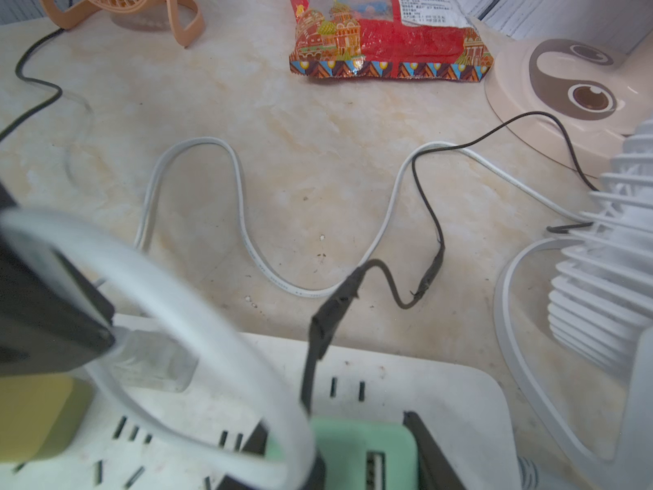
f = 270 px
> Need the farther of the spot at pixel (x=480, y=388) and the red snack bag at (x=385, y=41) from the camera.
red snack bag at (x=385, y=41)
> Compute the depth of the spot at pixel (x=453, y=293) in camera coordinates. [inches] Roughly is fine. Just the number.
7
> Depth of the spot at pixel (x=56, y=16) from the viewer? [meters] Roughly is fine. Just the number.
0.30
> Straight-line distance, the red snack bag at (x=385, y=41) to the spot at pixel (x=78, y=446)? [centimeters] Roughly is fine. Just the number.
34
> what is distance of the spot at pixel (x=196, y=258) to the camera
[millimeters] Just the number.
178
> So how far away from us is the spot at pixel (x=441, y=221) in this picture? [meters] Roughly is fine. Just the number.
0.20
